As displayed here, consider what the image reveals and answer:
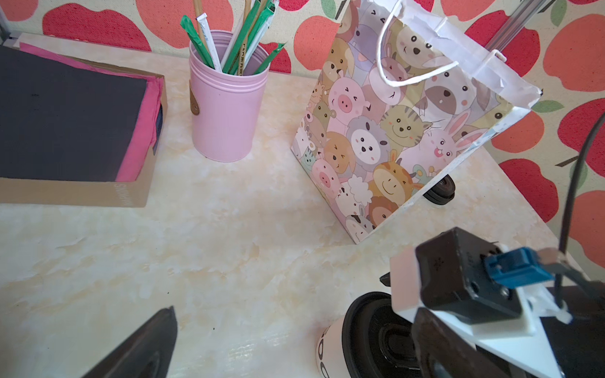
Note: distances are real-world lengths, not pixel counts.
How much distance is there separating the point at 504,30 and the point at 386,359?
3.092ft

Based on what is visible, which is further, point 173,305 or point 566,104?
point 566,104

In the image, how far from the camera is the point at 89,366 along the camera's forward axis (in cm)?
23.6

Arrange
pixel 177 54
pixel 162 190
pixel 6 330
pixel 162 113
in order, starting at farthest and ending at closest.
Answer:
pixel 177 54 → pixel 162 113 → pixel 162 190 → pixel 6 330

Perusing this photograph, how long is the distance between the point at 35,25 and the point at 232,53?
1.491 ft

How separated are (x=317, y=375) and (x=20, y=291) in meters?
0.331

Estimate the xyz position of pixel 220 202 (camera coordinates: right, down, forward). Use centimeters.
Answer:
(-12.8, 1.9, 37.3)

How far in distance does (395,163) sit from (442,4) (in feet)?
1.939

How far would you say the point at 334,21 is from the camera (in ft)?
1.961

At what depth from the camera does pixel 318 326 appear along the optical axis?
1.076ft

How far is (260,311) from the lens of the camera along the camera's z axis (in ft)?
1.031

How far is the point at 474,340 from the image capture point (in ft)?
0.393

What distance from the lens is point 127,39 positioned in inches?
19.67

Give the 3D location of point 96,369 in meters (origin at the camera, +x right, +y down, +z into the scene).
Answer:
(-0.055, 0.045, 0.065)

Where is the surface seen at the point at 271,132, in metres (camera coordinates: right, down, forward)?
(-0.064, -0.108, 0.492)

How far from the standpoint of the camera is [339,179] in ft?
1.294

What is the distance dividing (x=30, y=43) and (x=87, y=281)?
45.3 cm

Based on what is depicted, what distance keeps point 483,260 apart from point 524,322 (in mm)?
28

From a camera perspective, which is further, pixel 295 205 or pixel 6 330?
pixel 295 205

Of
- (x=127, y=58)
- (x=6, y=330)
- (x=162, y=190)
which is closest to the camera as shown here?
(x=6, y=330)

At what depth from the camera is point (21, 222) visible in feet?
0.901

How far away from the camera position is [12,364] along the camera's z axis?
22.0 centimetres

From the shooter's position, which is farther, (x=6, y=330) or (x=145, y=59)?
(x=145, y=59)
